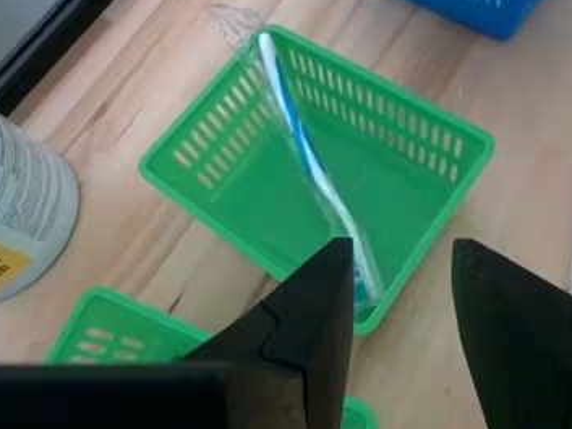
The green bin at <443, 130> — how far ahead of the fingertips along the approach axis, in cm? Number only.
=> 16
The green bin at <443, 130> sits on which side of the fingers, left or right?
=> right
